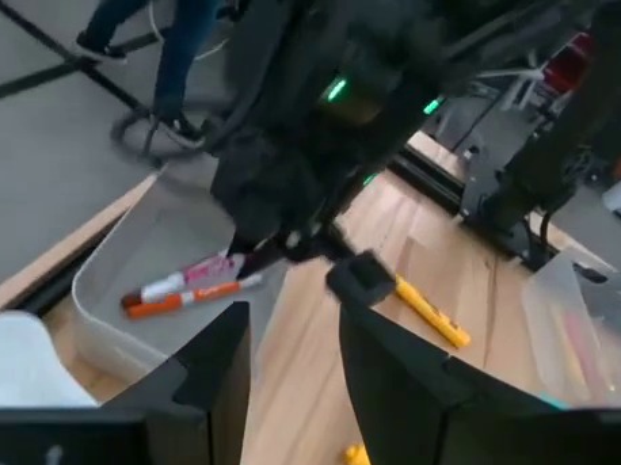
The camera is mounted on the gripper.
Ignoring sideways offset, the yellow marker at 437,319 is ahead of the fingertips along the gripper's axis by 34.3 centimetres.
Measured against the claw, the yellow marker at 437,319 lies right.
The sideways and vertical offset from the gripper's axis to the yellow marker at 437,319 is 19.1 centimetres to the right and 19.0 centimetres down.
